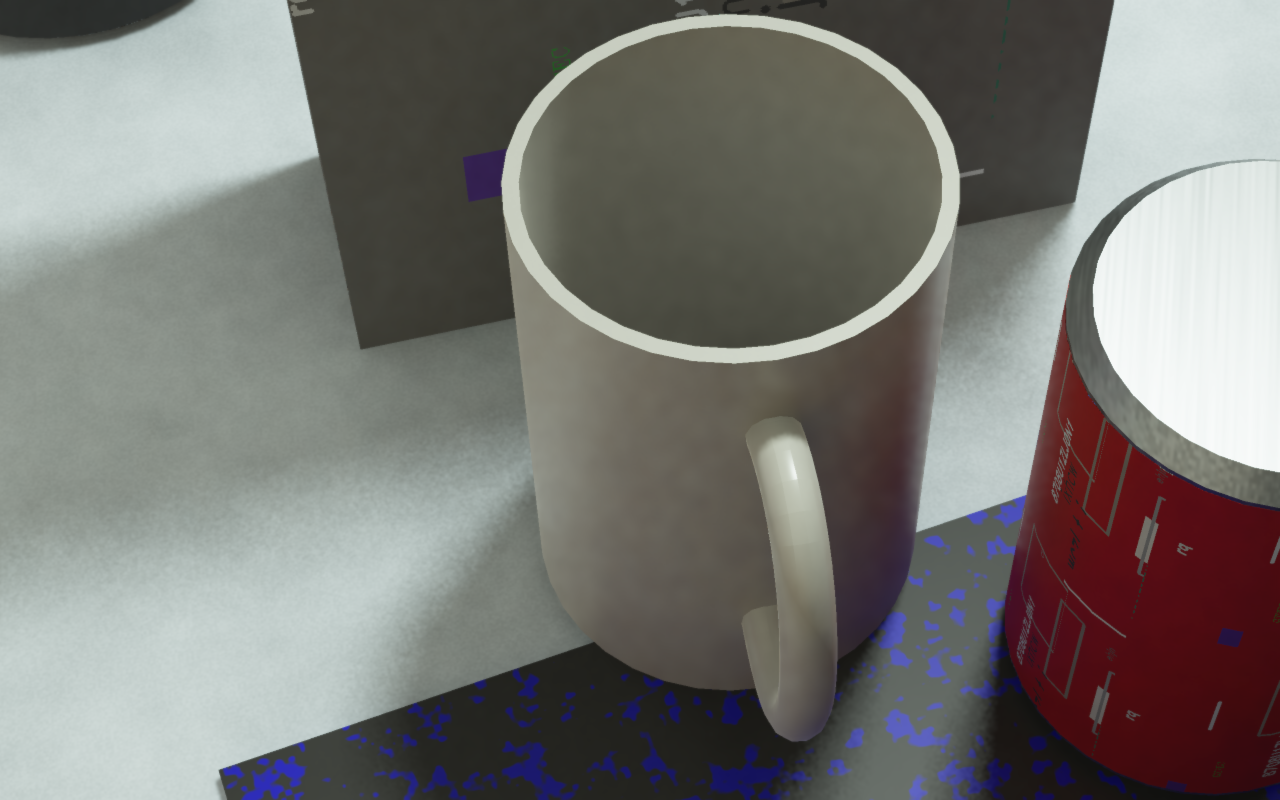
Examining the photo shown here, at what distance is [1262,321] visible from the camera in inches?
15.20

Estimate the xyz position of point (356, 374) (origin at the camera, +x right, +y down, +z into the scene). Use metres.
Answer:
(-0.064, -0.006, 0.525)

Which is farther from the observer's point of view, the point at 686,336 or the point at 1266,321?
the point at 686,336

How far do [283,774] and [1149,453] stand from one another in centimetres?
18.9

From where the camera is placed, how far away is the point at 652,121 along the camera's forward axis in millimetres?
443

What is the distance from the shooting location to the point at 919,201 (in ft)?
1.398

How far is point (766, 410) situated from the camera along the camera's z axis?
1.290ft

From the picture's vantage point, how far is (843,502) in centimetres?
42.6

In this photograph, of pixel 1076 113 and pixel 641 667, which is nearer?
pixel 641 667

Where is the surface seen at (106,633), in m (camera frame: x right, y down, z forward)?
(-0.112, 0.049, 0.488)

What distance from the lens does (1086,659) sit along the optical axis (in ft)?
1.421

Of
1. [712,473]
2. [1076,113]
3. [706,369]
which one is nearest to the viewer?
[706,369]

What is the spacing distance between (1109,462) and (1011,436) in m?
0.123

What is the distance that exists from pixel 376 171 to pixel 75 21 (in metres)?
0.138

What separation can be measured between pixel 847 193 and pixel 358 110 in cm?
9.9

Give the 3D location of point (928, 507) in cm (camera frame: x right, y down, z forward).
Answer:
(6.2, 2.3, 50.1)

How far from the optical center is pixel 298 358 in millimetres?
528

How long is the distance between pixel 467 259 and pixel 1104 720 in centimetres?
17.0

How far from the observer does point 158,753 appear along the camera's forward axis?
47.1 centimetres

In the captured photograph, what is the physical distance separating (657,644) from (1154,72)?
209mm

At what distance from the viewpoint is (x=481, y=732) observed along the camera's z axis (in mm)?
469

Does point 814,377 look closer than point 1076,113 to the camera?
Yes

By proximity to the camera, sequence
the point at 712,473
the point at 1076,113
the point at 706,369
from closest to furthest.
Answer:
the point at 706,369, the point at 712,473, the point at 1076,113
